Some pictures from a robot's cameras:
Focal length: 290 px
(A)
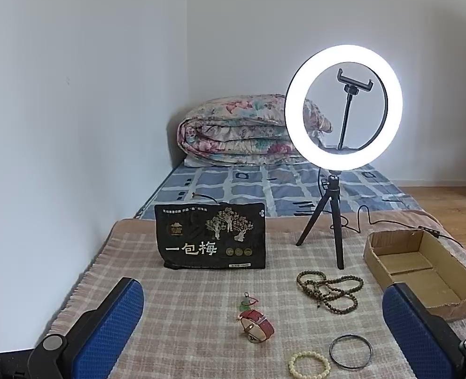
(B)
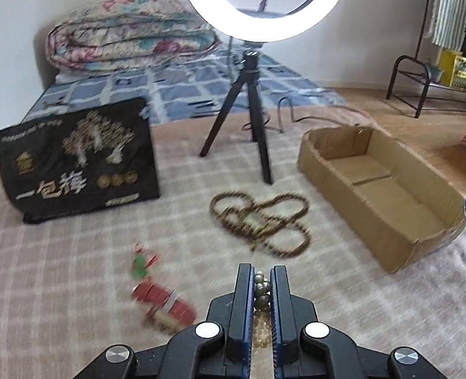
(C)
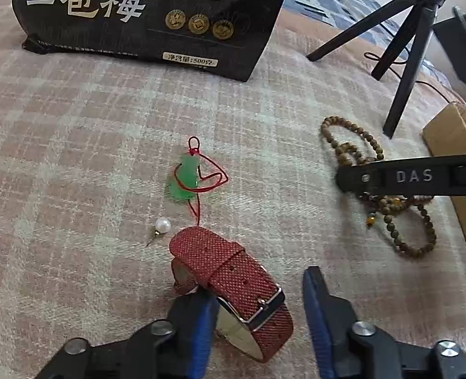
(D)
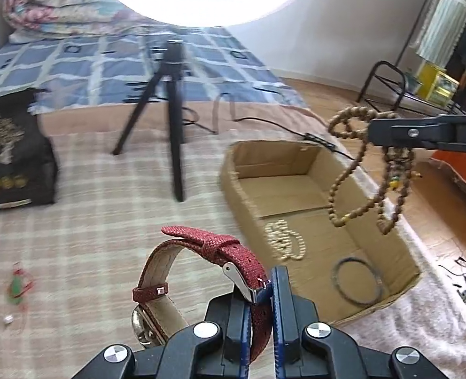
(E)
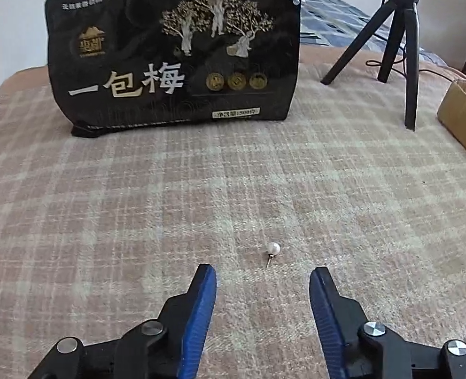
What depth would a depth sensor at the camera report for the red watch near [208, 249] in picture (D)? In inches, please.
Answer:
~4.2 inches
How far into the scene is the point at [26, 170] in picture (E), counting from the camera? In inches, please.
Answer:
~9.2 inches
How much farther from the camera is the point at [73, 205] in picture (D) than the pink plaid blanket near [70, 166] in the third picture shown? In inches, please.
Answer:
6.8 inches
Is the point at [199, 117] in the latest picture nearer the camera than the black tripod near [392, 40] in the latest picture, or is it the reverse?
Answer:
the point at [199, 117] in the latest picture
